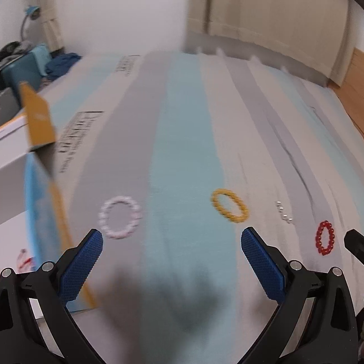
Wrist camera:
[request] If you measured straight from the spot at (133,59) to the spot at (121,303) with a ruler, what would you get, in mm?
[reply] 993 mm or so.
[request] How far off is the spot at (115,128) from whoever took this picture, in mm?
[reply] Roughly 401 mm.
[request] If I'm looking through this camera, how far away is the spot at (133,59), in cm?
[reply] The depth is 71.8 cm.
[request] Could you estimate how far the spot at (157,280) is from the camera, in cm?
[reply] 21.2 cm or so.
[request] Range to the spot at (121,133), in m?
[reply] Roughly 0.390 m.
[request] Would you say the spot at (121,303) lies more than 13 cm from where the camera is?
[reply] Yes
